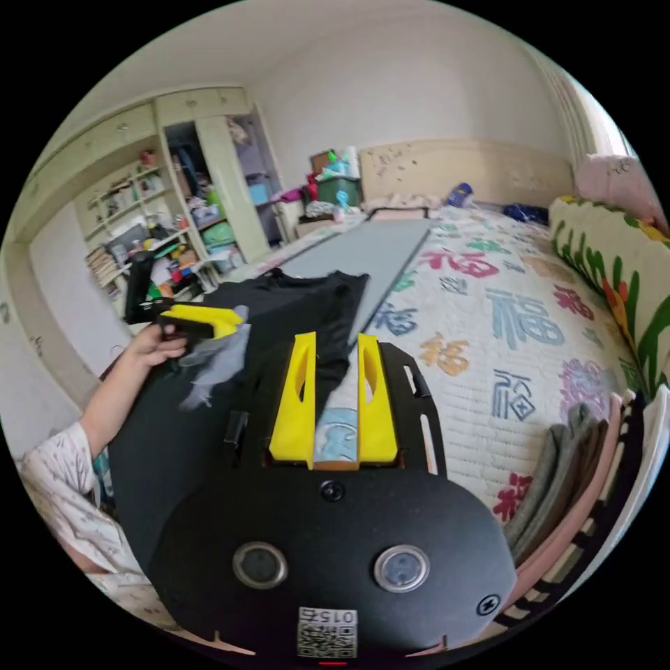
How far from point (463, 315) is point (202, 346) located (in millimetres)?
593

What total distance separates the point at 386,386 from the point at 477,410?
210 millimetres

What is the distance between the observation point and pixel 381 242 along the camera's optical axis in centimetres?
76.4

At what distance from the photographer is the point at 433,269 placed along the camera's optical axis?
0.481 meters

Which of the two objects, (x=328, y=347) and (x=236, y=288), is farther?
(x=236, y=288)

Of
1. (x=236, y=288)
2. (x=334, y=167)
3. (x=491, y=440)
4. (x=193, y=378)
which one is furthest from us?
(x=334, y=167)

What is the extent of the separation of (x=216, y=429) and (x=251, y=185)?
356.5cm

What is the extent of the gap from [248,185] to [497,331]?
3635 mm

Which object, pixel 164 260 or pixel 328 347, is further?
pixel 164 260

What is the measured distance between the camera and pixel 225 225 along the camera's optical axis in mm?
2327

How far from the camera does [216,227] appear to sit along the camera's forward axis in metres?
2.271

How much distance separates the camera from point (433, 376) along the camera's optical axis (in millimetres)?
256

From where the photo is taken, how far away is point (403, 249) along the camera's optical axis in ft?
2.114

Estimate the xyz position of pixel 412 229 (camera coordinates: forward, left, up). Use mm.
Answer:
(869, -405, 551)

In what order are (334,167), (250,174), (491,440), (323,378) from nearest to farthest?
(491,440)
(323,378)
(334,167)
(250,174)

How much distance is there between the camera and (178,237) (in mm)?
1960

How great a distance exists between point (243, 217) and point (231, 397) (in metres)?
3.104

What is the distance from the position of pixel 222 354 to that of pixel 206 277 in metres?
2.481

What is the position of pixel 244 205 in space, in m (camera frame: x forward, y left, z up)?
(2.385, 1.329, 1.986)

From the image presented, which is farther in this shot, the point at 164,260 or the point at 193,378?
the point at 164,260

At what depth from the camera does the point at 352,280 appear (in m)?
0.463

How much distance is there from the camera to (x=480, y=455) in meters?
0.162

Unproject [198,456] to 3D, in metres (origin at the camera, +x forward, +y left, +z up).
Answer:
(0.218, 0.198, -0.172)
